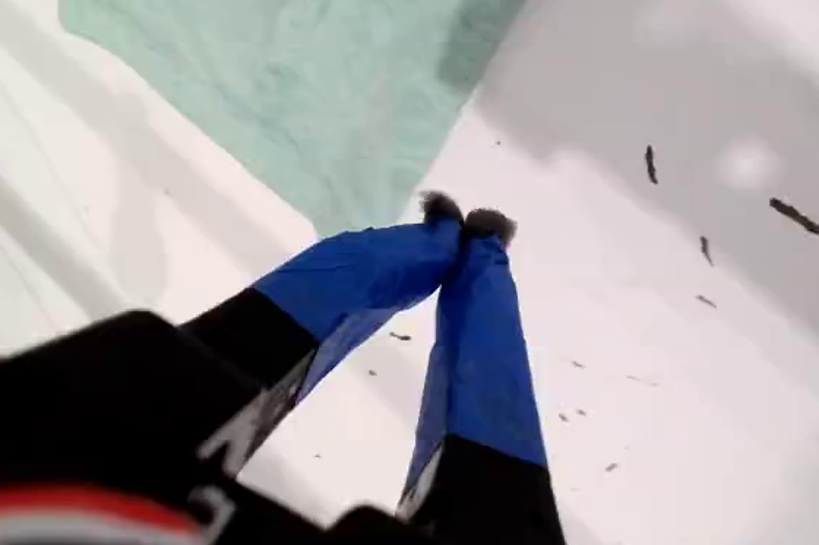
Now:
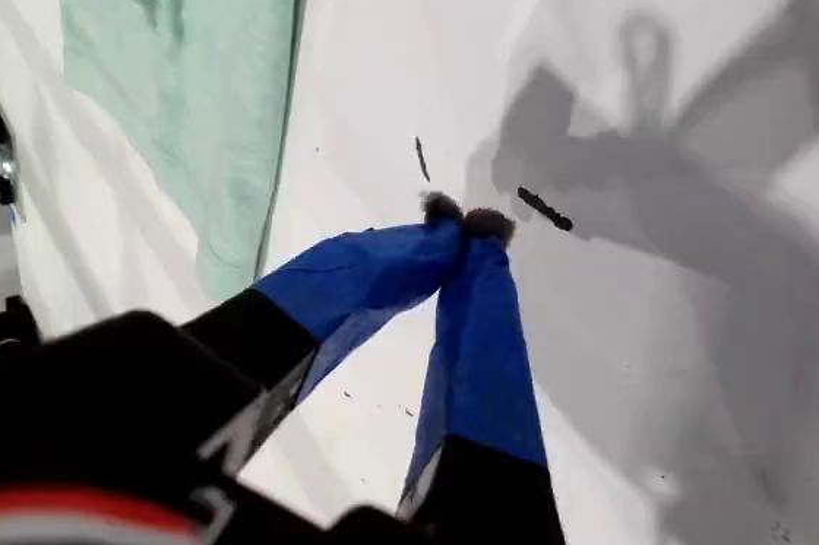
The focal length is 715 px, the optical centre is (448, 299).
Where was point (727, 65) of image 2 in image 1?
out of view
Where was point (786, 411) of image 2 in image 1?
out of view
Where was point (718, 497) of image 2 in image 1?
out of view
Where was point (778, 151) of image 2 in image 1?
out of view
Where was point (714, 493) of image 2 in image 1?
out of view
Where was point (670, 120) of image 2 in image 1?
out of view
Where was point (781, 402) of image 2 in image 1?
out of view
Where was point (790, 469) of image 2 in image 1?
out of view
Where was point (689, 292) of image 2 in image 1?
out of view
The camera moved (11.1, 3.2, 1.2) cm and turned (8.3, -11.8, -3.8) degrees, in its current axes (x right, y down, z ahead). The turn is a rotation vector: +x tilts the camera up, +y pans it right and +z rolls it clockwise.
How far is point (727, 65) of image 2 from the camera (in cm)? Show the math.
Match in image 1: out of view, so can't triangulate
Depth ≈ 12.0 cm
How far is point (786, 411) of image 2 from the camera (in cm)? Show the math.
Match in image 1: out of view, so can't triangulate
Depth ≈ 13.1 cm
